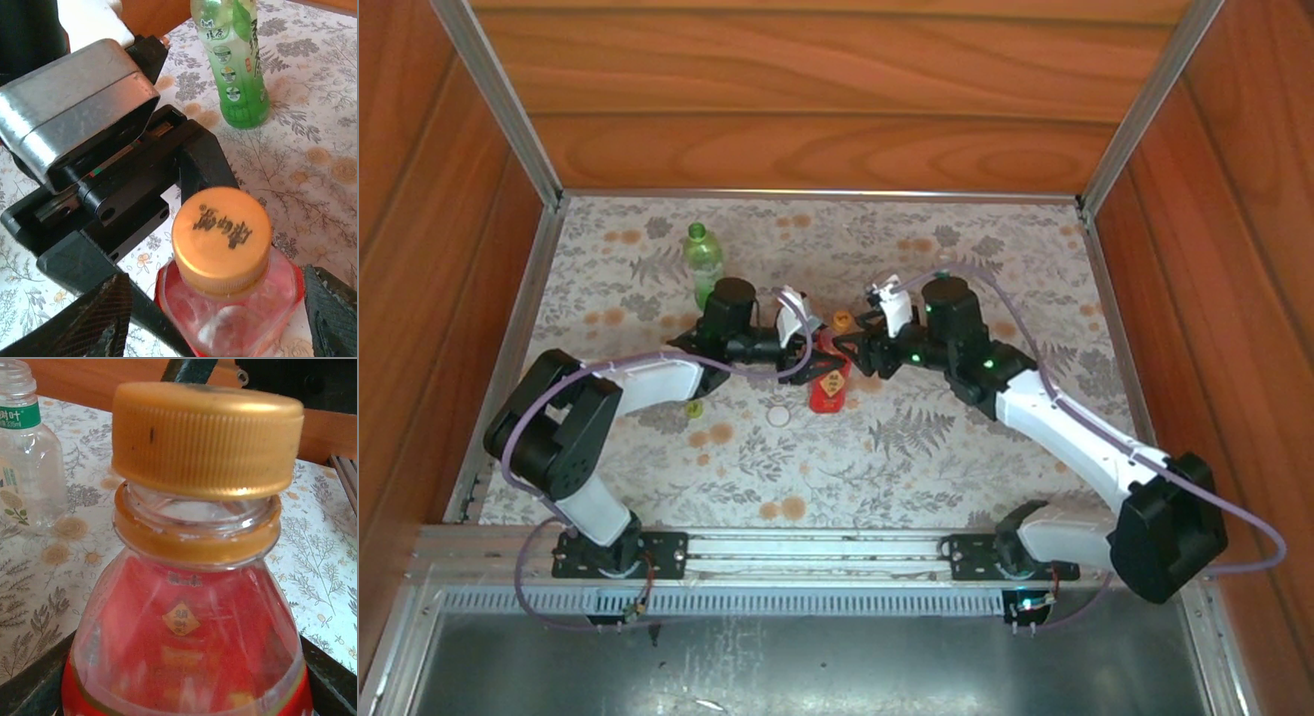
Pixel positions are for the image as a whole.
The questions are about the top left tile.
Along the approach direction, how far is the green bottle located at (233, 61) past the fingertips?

To be level with the green bottle located at (233, 61), the gripper must still advance 0.285 meters.

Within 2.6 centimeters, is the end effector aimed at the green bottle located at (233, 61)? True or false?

False

